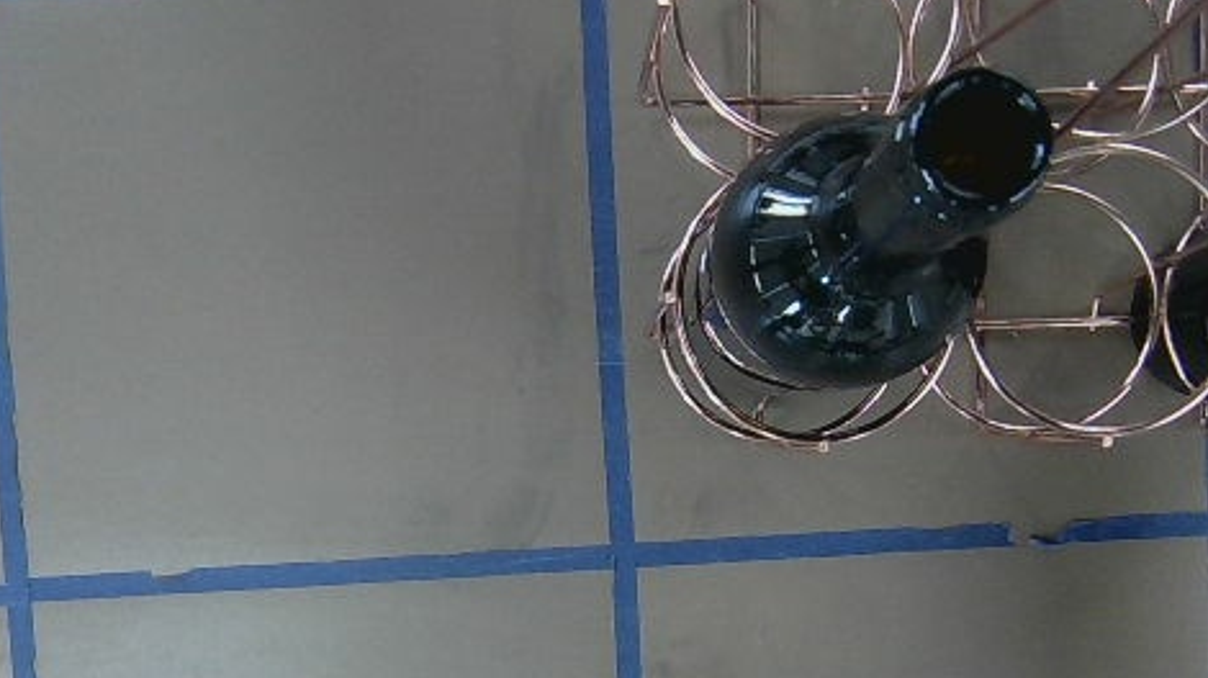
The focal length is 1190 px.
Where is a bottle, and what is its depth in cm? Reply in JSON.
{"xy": [846, 250], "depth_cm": 27.5}
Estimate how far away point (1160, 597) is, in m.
0.473
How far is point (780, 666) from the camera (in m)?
0.477
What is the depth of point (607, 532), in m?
0.474
